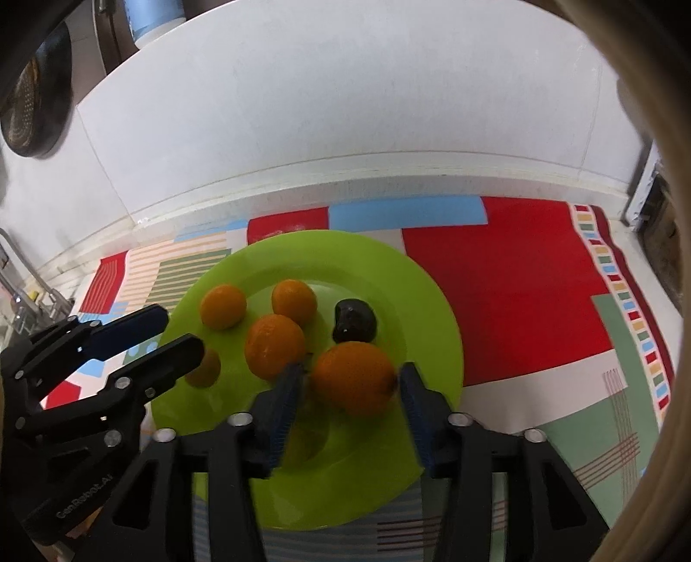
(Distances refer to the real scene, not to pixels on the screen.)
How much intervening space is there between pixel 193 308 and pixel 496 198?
1.006 ft

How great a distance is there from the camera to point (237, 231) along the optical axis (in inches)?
9.94

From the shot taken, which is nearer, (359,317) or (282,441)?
(282,441)

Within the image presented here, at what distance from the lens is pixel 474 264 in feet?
0.669

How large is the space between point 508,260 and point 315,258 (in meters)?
0.167

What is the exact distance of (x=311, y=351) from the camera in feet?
0.562

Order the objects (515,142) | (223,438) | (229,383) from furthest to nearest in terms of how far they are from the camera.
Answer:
(515,142) > (229,383) > (223,438)

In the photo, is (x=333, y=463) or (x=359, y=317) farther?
(x=359, y=317)

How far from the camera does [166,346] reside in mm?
98

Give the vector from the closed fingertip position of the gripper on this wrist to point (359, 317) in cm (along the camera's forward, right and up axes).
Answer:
(2.7, 0.5, 2.4)

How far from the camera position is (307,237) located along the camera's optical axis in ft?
0.720

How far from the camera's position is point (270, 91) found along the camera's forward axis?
17.1 centimetres

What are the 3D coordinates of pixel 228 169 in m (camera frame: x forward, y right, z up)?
(0.230, -0.125, 0.131)

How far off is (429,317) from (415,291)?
2.2cm

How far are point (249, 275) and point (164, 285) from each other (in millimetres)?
121

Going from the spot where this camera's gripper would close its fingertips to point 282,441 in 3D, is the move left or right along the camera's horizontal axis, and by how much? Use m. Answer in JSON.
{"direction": "left", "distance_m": 0.024}

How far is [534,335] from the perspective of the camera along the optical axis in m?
0.160

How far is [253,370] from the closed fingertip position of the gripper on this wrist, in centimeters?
6.0

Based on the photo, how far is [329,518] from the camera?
0.097 metres

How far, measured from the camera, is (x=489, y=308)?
17.9cm

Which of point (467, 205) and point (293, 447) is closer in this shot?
point (293, 447)

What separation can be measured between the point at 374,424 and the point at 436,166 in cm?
22.9

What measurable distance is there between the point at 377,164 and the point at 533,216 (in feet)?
0.566

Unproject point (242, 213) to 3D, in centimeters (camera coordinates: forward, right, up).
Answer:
(25.5, -11.3, 8.8)

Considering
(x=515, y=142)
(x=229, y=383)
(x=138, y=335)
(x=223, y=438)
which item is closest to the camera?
(x=223, y=438)

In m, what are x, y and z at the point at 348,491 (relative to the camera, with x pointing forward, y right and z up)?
(0.108, -0.001, -0.097)

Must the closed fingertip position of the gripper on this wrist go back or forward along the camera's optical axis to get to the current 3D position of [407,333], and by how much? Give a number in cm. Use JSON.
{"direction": "forward", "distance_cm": 3.3}
